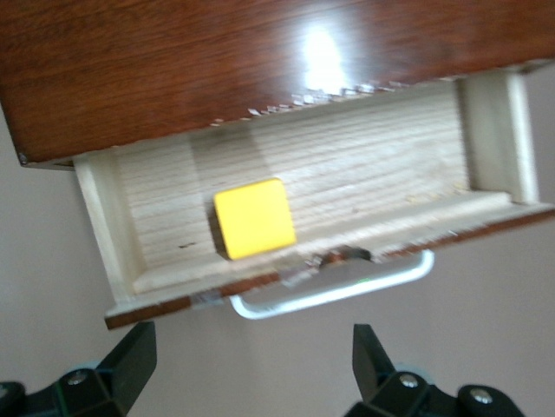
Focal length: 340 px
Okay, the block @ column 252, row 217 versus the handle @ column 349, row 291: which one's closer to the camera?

Going with the block.

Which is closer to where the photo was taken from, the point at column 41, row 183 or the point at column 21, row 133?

The point at column 21, row 133 is nearer the lens.

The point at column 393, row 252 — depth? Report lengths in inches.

Looks like 9.1 in.

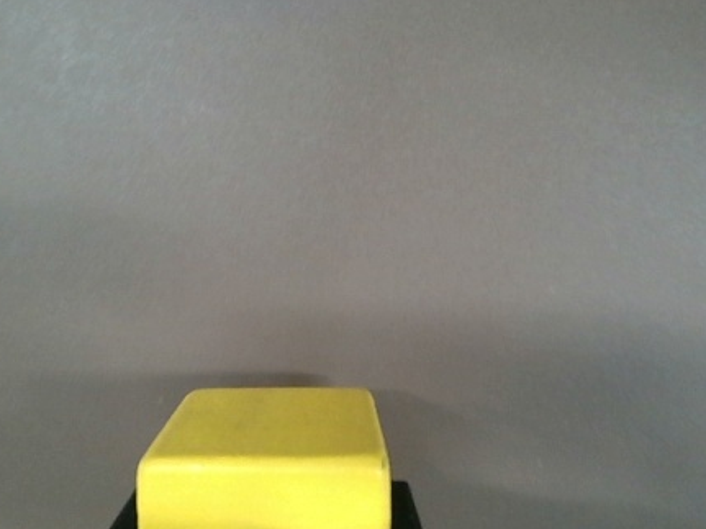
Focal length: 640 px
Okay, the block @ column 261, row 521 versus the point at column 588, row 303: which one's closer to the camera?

Going with the block @ column 261, row 521.

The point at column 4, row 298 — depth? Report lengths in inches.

Looks like 7.1 in.

